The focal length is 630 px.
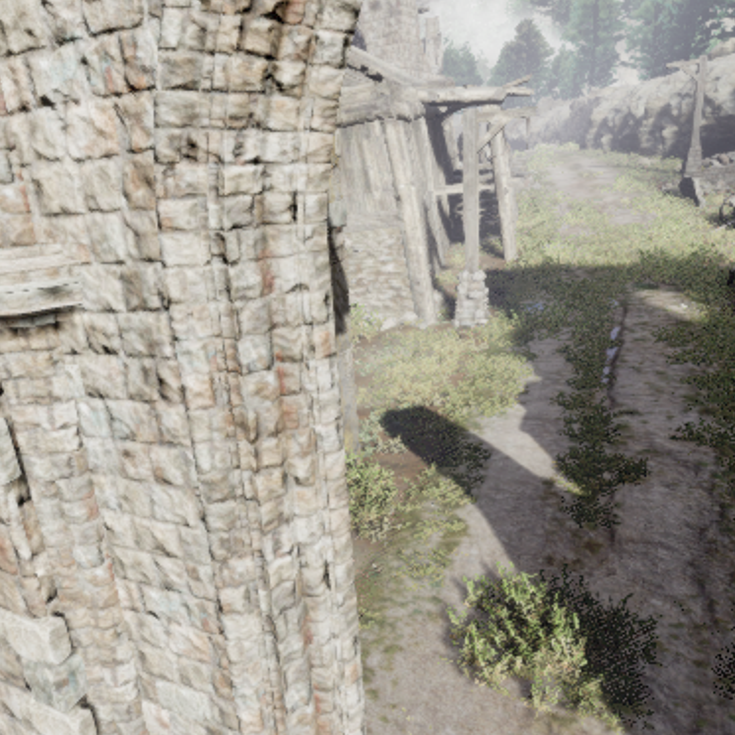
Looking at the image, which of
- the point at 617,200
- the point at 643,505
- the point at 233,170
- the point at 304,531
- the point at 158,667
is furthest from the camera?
the point at 617,200

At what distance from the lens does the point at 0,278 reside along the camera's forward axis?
3.64m

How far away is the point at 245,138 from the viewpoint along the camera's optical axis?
3126mm

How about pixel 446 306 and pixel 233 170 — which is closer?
pixel 233 170

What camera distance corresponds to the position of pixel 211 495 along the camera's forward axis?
3.71 metres

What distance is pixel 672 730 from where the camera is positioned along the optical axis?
5697 millimetres

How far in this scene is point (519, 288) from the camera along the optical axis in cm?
1765

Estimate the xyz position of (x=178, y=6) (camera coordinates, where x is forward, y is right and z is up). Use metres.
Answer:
(2.86, -0.87, 1.64)

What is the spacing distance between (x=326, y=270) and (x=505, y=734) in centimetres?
467

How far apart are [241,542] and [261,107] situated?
252 cm

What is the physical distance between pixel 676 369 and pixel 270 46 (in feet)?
36.0

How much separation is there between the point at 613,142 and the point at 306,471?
48167 millimetres

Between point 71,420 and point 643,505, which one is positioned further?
point 643,505

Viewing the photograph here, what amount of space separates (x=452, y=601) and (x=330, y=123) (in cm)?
569

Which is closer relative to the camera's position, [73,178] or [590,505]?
[73,178]

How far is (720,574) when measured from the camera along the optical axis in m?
7.30

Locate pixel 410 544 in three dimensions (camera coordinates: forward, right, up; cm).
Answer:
(828, 53, -234)

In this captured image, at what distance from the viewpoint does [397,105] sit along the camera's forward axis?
50.8 ft

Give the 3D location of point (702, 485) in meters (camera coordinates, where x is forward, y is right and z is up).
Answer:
(8.77, 4.39, -1.59)

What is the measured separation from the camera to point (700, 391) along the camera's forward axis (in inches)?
441

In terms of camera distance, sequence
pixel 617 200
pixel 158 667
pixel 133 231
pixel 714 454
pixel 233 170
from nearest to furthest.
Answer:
pixel 233 170, pixel 133 231, pixel 158 667, pixel 714 454, pixel 617 200

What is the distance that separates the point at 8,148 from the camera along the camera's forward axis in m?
3.68

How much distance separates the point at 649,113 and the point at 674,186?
46.7 ft
